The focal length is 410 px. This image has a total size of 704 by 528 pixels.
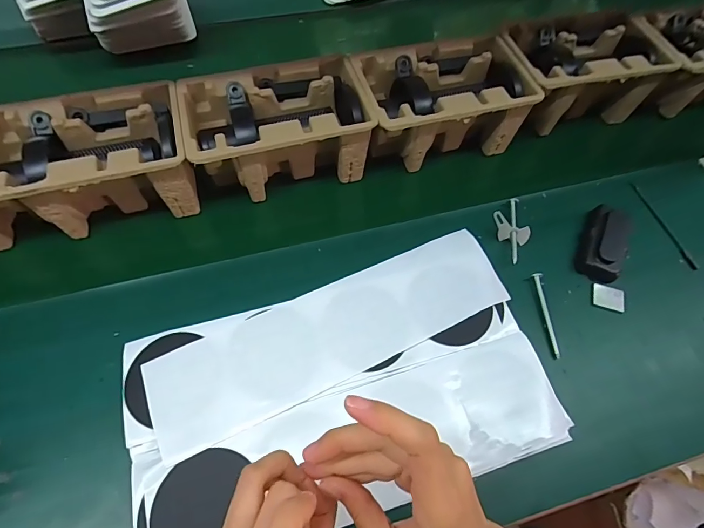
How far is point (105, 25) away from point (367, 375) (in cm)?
69.2

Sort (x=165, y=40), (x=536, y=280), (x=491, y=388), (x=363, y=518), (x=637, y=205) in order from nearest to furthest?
(x=363, y=518) < (x=491, y=388) < (x=536, y=280) < (x=637, y=205) < (x=165, y=40)

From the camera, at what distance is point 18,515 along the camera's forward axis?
1.209ft

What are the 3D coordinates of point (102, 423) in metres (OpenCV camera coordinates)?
(-0.246, 0.158, 0.404)

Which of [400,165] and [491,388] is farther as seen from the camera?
[400,165]

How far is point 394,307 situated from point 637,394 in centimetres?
27.3

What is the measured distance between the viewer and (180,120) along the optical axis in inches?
19.08

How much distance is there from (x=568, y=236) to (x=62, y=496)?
2.072 ft

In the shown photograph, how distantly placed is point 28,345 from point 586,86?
0.760 meters

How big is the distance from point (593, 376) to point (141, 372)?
47.4 centimetres

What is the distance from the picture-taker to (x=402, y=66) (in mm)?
558

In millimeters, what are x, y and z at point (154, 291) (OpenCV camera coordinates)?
(-230, 32, 477)

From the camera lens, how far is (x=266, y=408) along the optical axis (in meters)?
0.400

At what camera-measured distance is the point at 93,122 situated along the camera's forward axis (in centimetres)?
50.5

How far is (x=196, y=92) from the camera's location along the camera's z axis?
52.4cm

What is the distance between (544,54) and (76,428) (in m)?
0.757

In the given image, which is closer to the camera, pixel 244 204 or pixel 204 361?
pixel 204 361

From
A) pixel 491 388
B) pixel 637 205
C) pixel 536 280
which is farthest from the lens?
pixel 637 205

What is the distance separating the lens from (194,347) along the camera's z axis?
0.425 m

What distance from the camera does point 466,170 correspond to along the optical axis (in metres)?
0.656

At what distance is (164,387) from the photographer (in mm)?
403

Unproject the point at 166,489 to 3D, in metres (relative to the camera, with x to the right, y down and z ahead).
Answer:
(-0.164, 0.199, 0.361)

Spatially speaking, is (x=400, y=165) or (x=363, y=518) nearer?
(x=363, y=518)
